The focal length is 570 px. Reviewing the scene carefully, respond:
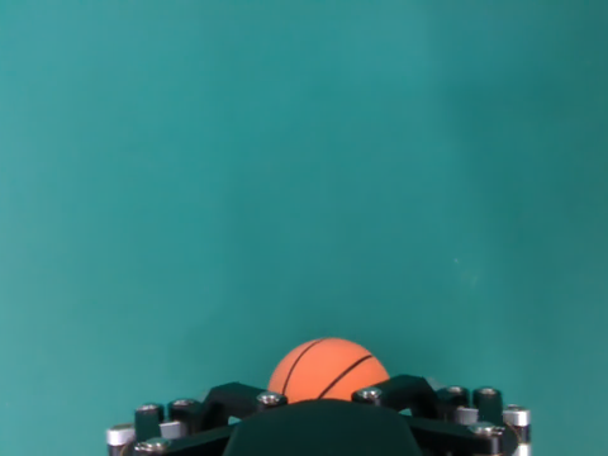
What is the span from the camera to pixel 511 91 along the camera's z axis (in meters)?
0.314

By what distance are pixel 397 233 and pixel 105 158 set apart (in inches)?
6.64

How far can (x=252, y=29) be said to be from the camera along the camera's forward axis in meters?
0.331

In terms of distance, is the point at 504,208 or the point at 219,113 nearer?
the point at 504,208

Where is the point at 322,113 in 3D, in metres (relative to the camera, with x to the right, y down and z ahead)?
(0.010, -0.064, 0.322)

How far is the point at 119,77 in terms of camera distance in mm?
334

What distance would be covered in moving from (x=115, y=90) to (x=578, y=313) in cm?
28.3

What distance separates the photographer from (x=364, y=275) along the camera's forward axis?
0.308 meters

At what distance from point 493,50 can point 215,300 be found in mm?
207

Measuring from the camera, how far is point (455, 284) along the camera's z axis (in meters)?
0.304

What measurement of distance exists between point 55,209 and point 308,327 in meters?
0.157

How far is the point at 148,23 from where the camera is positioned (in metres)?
0.337

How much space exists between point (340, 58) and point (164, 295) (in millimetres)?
165

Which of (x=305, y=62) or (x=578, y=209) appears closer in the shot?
(x=578, y=209)

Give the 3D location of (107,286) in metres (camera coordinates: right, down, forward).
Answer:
(-0.108, 0.032, 0.319)

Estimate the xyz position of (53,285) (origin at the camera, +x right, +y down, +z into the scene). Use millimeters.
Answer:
(-138, 32, 322)

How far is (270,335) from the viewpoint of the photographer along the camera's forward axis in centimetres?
30.8

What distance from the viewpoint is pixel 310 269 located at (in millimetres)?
311

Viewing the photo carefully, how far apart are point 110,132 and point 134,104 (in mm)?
21

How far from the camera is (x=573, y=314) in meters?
0.297
